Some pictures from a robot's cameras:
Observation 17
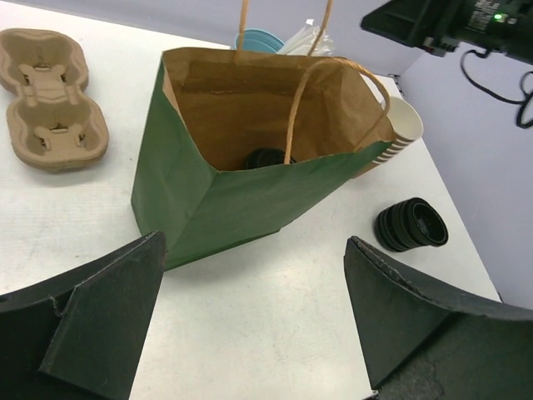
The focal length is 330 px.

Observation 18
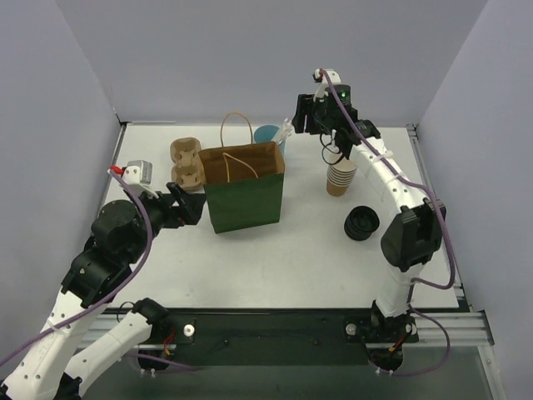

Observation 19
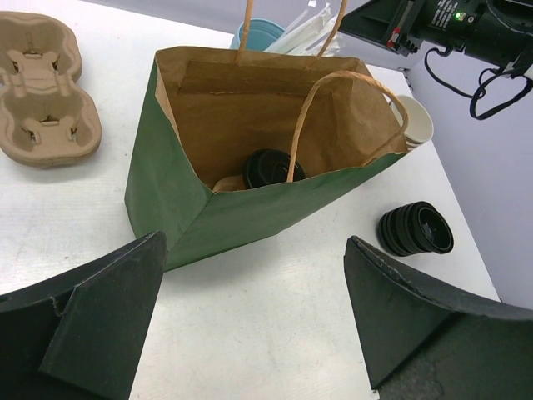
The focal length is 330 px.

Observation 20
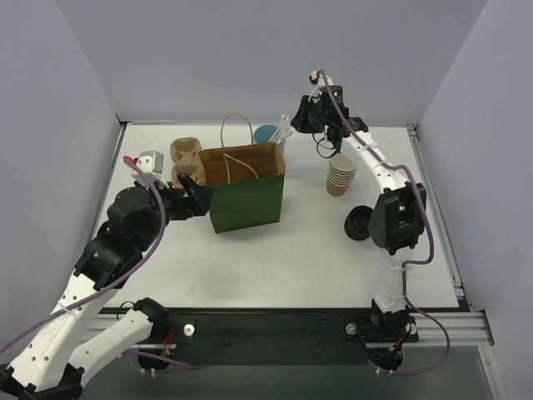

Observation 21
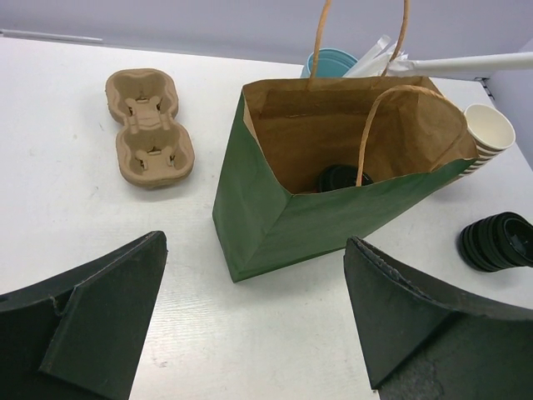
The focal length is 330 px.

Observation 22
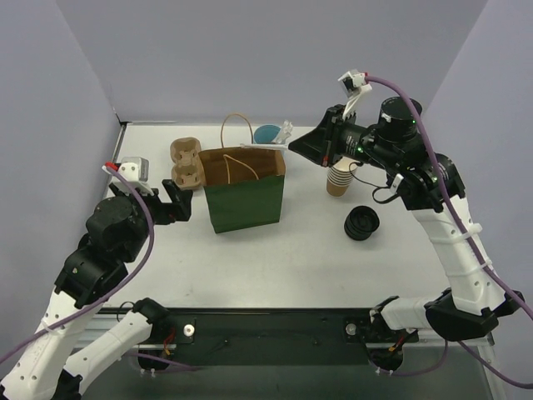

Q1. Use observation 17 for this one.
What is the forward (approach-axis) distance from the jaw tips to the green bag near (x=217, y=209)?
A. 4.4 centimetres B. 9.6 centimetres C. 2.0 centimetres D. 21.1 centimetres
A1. B.

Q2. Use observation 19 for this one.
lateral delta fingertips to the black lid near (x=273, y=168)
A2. right: 1.3 centimetres

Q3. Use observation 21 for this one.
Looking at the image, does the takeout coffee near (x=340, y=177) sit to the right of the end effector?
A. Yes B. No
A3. A.

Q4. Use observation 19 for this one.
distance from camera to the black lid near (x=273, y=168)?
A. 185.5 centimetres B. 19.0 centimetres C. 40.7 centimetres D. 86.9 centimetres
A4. C.

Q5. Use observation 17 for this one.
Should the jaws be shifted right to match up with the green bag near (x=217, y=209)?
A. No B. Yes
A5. A.

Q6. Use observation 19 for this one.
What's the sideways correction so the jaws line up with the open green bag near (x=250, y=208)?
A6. left: 0.8 centimetres

